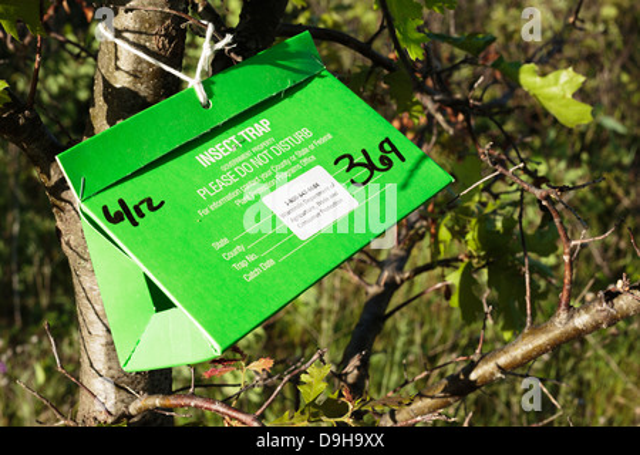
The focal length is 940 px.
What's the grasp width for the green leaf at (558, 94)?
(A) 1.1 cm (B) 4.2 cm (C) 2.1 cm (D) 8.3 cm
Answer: B
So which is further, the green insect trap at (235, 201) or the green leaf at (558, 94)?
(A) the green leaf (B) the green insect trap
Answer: A
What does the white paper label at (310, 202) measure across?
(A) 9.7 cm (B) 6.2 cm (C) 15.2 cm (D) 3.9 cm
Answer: B
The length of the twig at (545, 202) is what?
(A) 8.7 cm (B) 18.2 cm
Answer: B
